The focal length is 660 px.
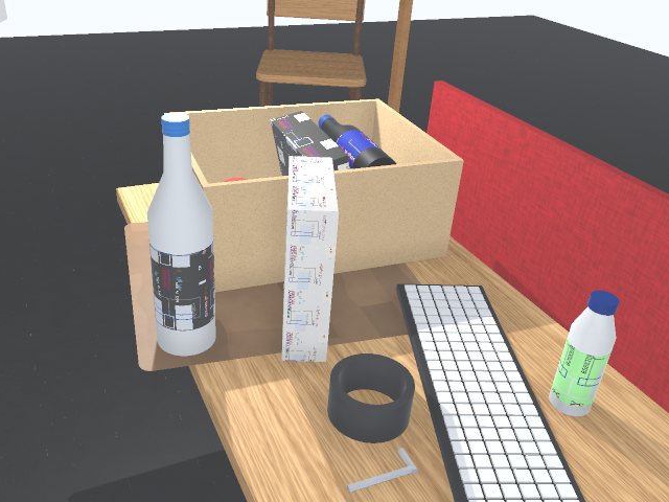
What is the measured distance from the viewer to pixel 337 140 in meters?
1.089

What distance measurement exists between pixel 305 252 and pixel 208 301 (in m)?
0.148

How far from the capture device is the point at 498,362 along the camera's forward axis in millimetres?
842

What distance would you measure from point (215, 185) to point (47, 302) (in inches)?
52.31

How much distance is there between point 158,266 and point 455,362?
15.20 inches

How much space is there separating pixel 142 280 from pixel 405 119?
0.523 metres

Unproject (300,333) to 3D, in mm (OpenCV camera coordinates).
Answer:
(-42, 101, 816)

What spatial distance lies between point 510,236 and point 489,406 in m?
0.597

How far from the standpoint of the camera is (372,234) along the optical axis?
39.96 inches

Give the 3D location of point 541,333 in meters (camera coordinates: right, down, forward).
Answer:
(0.288, 0.114, 0.932)

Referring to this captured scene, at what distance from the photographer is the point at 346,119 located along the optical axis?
123.1cm

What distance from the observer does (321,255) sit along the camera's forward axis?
0.760 metres

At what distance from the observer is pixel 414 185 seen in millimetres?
998

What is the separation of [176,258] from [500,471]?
421 millimetres

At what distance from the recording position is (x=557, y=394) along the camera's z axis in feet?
2.609

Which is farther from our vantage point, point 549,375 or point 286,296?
point 549,375

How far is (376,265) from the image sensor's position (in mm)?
1049

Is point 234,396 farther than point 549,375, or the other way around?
point 549,375

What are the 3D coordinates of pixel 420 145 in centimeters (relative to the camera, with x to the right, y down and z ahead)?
(14.3, -17.5, 110.6)

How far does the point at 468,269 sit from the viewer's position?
1066 millimetres
